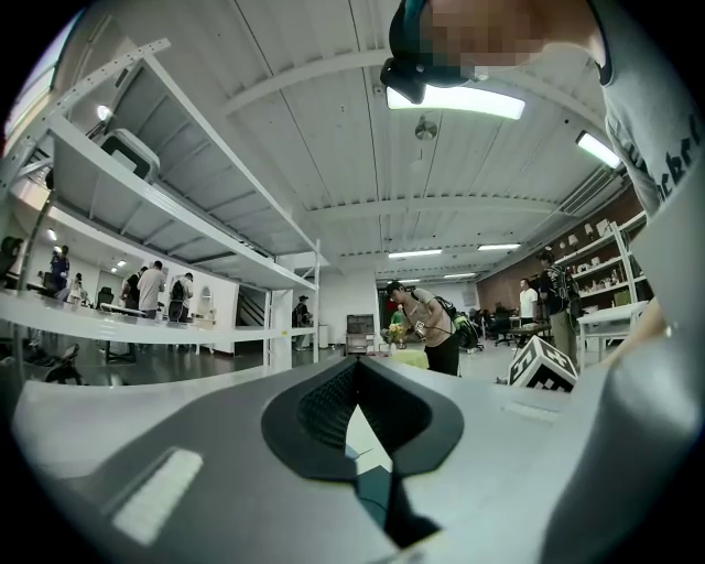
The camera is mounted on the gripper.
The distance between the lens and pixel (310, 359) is 3.3 m.
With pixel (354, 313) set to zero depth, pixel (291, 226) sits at -3.6 m.
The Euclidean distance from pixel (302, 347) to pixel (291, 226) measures 4.2 m.
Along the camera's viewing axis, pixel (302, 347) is 4.5 m out.
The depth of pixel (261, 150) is 1.4 m.
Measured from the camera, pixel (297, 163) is 1.7 m away.
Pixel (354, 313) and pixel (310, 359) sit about 1.9 m from each other.
